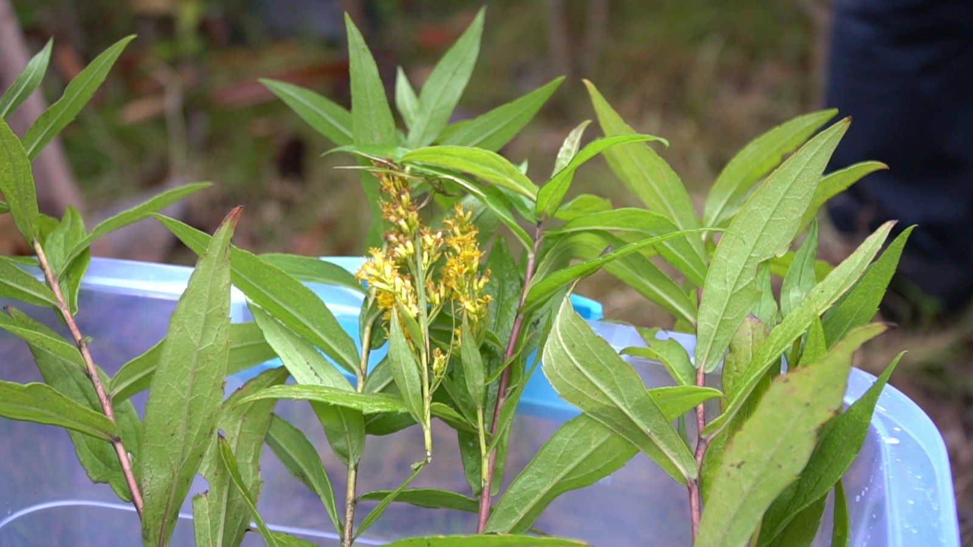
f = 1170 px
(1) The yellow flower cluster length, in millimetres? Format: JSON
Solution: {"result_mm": 58}
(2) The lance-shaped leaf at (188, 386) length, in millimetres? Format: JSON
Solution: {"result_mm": 108}
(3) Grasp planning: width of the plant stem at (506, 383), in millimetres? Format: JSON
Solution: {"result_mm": 3}
